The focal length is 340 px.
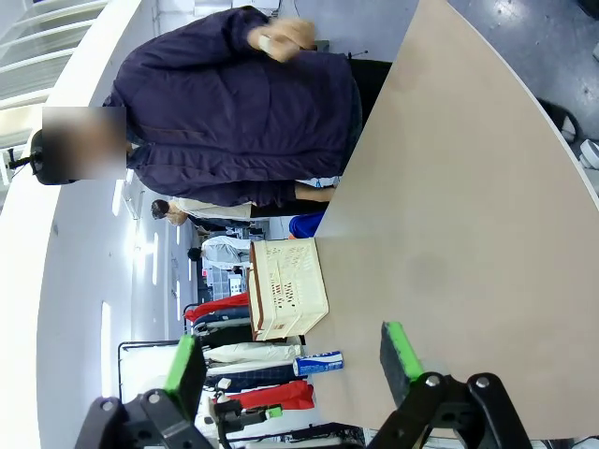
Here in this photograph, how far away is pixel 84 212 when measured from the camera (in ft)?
9.908

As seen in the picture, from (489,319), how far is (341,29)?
9.201 feet

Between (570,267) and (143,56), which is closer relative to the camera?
(570,267)

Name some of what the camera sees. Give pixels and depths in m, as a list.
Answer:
- basket (290, 288): 0.988 m
- can (317, 363): 0.881 m

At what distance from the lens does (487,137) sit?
0.344 meters

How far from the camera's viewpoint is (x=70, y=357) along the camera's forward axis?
90.70 inches

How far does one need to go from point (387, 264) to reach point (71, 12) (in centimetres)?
530.1

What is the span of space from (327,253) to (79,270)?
2898 mm

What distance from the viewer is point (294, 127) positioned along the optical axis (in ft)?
2.503

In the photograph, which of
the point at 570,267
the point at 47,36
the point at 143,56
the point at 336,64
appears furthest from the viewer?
the point at 47,36

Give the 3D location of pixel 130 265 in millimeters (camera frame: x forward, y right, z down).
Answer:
(4797, -2638, 528)

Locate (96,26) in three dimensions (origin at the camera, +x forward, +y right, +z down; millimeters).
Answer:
(3128, -2558, -2585)

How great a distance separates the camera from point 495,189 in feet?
1.117

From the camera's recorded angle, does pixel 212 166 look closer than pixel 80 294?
Yes

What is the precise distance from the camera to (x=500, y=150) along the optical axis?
1.066 ft

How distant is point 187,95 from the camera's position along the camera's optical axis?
27.29 inches

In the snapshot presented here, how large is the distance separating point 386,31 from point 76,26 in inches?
158.85

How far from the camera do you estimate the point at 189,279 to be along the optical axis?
6419mm
